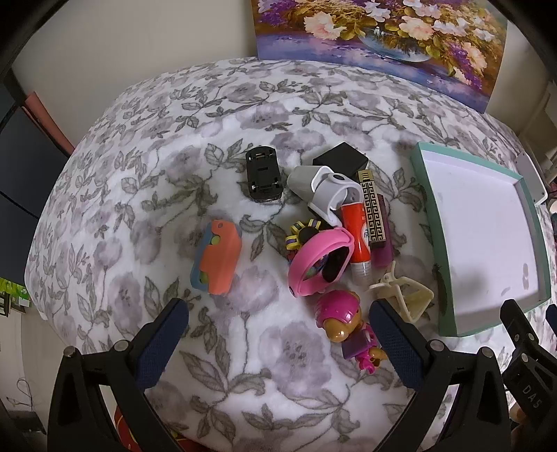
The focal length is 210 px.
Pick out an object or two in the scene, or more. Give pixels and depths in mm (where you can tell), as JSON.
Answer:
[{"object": "red tube", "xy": [356, 243], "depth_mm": 171}, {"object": "orange car", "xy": [218, 257], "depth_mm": 186}, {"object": "black car", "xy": [263, 179], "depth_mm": 206}, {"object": "pink band", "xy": [319, 262]}, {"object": "floral blanket", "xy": [173, 156], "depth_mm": 267}, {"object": "cream clip", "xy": [403, 296]}]

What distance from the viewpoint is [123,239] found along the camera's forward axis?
22.9 centimetres

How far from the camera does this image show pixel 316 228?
171mm

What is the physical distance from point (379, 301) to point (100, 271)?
1.044 ft

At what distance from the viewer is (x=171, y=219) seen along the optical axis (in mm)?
230

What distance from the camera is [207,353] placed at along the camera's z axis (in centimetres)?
17.5

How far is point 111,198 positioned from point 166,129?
0.491 feet

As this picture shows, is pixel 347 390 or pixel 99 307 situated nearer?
pixel 347 390

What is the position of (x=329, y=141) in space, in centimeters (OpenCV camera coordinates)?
(6.7, -12.6, 25.0)

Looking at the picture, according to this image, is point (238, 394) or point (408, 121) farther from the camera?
point (408, 121)

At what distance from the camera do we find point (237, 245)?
0.196 m

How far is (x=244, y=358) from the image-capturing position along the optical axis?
17.0 centimetres

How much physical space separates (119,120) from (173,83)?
162 millimetres

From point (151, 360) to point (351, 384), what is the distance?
0.169m

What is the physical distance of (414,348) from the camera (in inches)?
2.42

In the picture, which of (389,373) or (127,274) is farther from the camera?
(127,274)

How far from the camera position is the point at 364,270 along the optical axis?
0.572 ft

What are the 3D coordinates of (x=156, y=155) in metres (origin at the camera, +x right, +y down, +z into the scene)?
(-0.183, -0.126, 0.267)
